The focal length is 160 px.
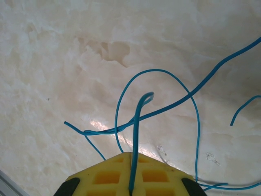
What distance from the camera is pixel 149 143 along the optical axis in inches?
7.46

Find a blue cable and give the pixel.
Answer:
[137, 134]

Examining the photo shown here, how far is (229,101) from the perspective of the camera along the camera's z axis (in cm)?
15.7

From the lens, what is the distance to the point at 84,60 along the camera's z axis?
0.211m

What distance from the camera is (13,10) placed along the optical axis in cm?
24.8

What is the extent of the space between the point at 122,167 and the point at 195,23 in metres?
0.156

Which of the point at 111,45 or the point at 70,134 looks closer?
the point at 111,45

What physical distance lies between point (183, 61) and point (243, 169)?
0.125m

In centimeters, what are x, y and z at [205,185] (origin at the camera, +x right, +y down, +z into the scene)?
(8.0, 9.2, 17.1)

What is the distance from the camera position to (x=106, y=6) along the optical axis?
19.3 centimetres

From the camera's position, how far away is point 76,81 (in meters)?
0.218

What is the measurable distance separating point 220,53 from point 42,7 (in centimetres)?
24.4

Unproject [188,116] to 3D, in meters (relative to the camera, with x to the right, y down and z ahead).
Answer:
(0.062, 0.018, 0.172)

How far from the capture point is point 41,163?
256 millimetres

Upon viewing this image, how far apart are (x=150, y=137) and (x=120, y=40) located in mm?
121

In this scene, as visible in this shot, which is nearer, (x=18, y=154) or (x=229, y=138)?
(x=229, y=138)

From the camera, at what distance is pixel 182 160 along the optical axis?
17.8 cm

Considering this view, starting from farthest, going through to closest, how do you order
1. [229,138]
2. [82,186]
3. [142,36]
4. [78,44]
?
1. [78,44]
2. [142,36]
3. [229,138]
4. [82,186]
